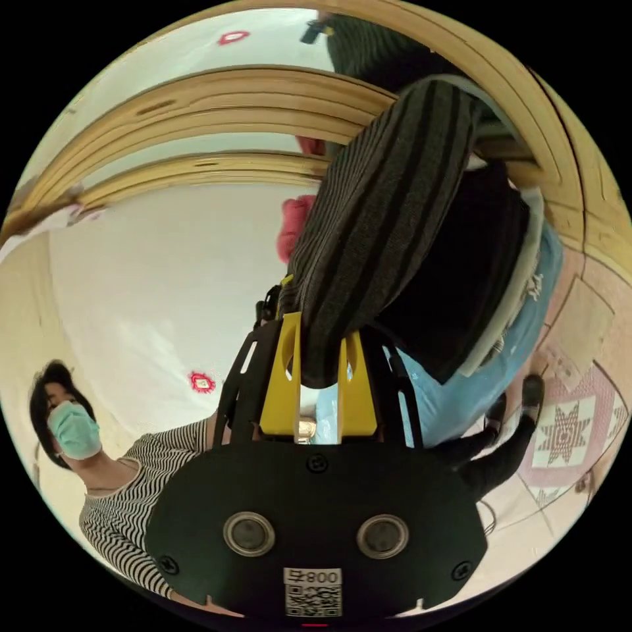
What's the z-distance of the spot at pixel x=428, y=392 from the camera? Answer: Depth: 30.6cm.
